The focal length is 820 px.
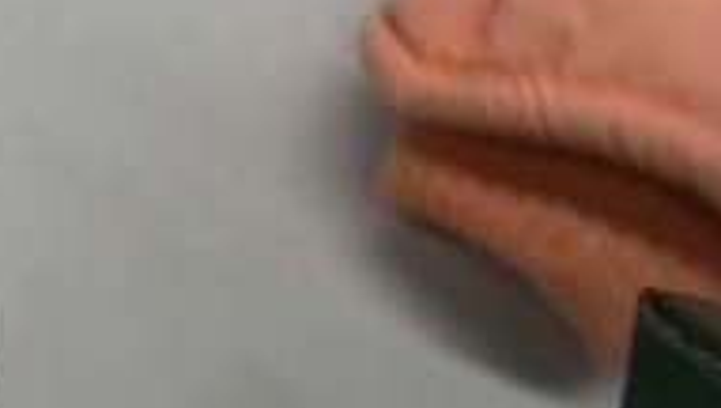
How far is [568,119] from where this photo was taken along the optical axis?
0.438 ft

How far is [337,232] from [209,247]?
1.01 inches

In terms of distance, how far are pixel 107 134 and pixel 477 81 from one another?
7.8cm

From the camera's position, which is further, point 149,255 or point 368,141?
point 368,141

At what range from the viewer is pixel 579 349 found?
0.518ft

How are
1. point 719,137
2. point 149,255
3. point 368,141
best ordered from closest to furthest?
point 719,137, point 149,255, point 368,141

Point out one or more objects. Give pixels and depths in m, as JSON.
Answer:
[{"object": "salmon-pink glove", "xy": [654, 119], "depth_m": 0.131}]

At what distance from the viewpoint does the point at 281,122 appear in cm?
17.8

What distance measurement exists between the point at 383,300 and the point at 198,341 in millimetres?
36

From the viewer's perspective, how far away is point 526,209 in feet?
0.461

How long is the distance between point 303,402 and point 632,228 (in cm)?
6.1

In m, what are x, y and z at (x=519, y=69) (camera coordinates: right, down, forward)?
(0.025, -0.021, 0.140)

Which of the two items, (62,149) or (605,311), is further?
(62,149)

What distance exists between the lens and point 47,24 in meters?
0.186

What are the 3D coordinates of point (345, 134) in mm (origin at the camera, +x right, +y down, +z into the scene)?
(-4, -15, 179)

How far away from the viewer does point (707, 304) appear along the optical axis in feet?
0.314

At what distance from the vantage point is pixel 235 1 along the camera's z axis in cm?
19.9

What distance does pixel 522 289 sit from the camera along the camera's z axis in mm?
164
